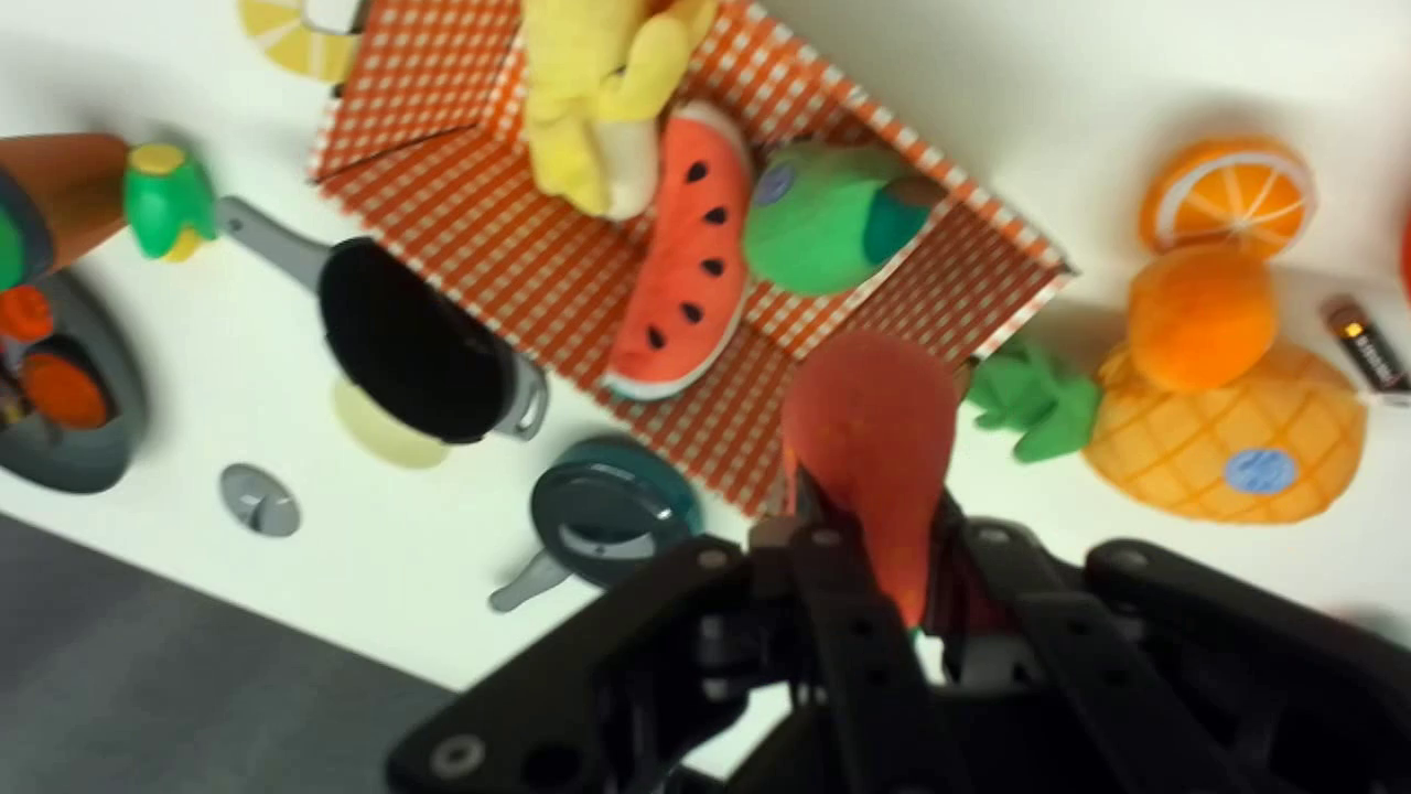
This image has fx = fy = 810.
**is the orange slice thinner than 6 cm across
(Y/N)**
Y

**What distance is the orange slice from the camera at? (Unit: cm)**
about 30.6 cm

